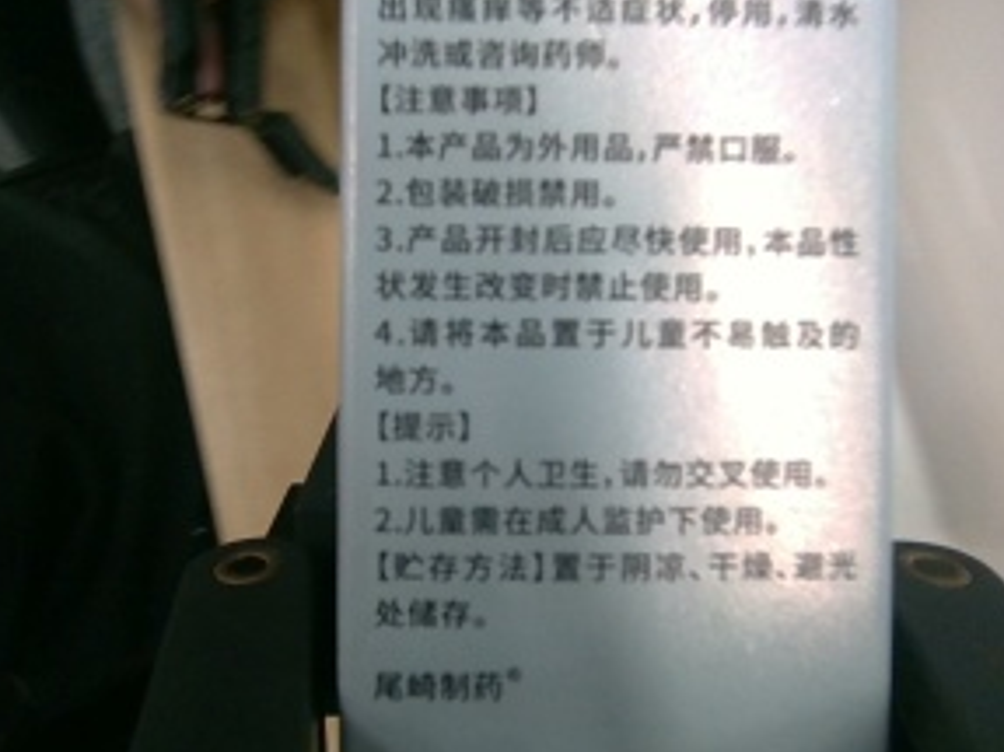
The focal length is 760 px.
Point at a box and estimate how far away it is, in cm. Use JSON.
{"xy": [610, 358], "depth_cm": 6.5}
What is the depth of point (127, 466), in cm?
31.4
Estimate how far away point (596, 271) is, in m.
0.064
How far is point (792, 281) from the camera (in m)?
0.065
